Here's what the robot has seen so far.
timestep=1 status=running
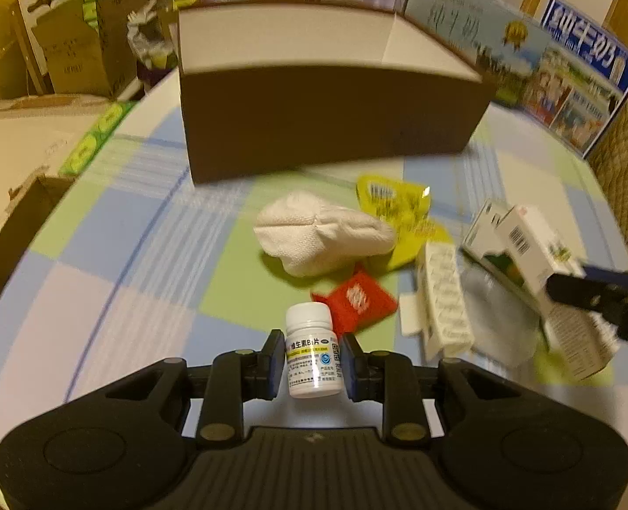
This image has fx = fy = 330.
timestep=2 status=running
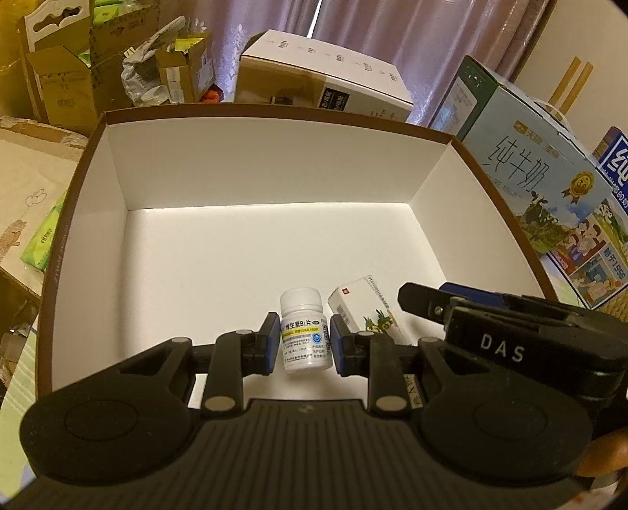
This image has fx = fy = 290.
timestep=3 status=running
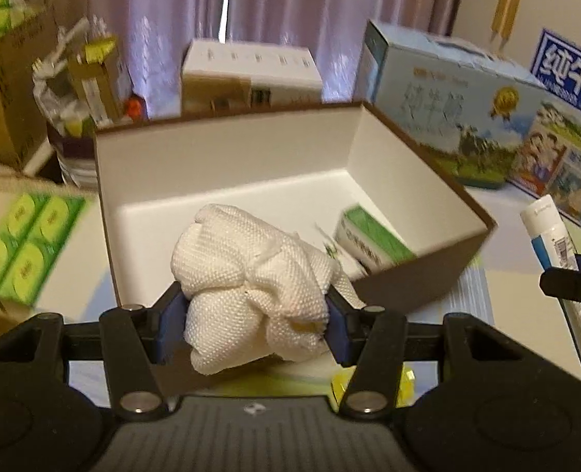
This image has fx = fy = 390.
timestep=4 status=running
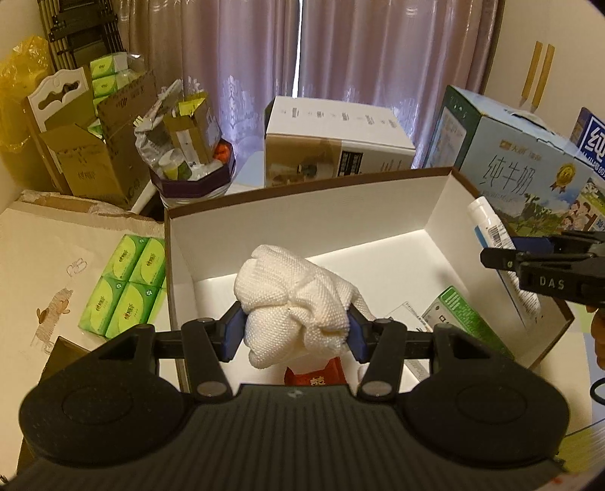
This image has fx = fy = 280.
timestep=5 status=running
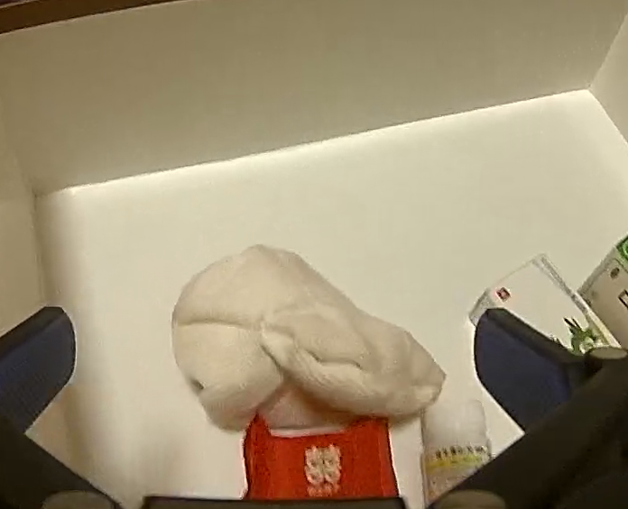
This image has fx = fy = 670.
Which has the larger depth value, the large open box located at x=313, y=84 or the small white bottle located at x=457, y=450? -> the large open box
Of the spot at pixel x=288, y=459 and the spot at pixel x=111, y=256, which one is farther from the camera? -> the spot at pixel x=111, y=256
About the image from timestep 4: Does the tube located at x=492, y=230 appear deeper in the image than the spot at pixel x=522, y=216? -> no
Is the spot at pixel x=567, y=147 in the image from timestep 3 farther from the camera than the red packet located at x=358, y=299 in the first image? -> yes
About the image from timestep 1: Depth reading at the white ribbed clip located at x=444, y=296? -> 21.7 cm
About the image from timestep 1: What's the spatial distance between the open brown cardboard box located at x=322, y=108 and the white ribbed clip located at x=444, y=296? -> 18.7 cm
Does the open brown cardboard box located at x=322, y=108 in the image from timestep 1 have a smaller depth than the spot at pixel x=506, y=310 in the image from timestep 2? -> no
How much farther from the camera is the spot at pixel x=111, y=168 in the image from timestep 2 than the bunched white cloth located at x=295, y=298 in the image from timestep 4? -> 6.4 cm
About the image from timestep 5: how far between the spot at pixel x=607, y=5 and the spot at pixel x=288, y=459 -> 28.4 cm
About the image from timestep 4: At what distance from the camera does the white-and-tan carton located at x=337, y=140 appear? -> 30.4 cm
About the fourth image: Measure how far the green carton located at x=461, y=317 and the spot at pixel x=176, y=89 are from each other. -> 98.3 cm
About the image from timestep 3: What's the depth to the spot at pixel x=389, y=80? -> 45.5 cm
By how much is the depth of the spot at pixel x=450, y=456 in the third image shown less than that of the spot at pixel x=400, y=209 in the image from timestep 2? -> 30.7 cm
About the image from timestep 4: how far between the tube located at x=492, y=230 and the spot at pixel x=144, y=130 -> 88.7 cm
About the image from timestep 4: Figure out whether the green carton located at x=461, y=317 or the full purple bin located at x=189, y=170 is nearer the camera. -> the green carton
